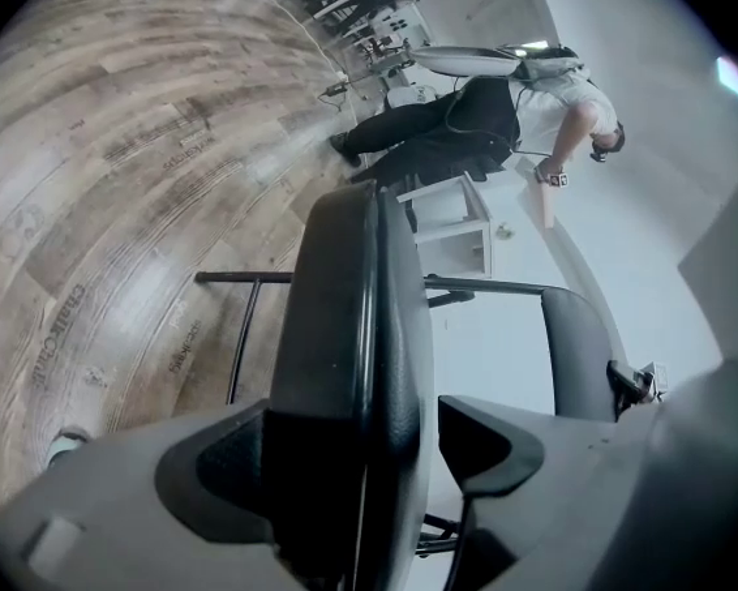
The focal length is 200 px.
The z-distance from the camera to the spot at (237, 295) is 18 in.
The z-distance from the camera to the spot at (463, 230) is 50 in.
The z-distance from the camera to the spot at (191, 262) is 14 in.
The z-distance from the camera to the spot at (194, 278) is 14 in.
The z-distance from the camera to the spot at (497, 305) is 56 in.
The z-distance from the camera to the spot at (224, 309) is 16 in.
